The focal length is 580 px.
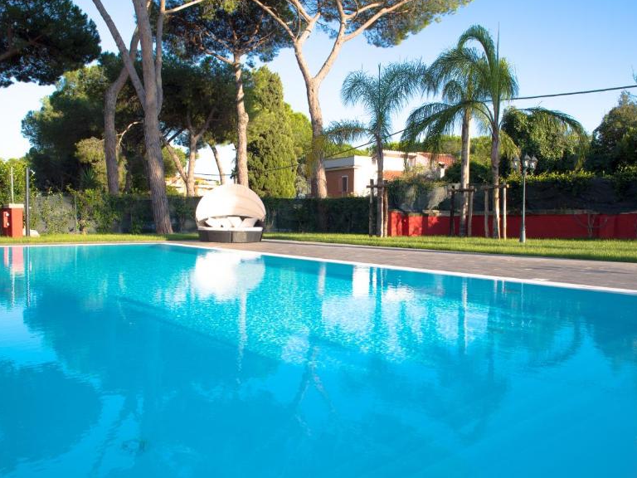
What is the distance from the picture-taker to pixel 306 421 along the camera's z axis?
300cm

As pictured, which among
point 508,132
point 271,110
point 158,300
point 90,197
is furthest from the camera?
point 271,110

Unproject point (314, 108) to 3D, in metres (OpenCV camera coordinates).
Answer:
(-0.15, -5.28, 23.48)

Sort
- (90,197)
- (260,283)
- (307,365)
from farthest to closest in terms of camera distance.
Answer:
(90,197) > (260,283) > (307,365)

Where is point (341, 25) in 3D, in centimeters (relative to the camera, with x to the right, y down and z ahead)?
(90, -849, 2315)

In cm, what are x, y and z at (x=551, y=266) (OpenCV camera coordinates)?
(425, 51, 1058)

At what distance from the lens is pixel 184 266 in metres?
11.4

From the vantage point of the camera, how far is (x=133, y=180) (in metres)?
36.8

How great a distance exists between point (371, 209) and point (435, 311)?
48.7ft

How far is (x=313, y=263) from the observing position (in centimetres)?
1198

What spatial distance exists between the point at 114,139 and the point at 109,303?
1841 centimetres

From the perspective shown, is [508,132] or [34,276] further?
[508,132]

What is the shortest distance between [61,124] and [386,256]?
24.1 m

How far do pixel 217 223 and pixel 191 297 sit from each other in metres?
12.7

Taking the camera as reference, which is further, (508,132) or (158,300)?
(508,132)

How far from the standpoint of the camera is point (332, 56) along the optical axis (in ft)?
77.0

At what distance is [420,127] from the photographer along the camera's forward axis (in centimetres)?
1868

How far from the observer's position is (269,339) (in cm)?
489

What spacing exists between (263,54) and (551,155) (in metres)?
13.8

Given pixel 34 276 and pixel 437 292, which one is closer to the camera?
pixel 437 292

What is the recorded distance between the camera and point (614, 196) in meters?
19.1

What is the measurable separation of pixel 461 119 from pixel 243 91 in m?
11.3

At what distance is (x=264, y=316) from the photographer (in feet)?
19.7
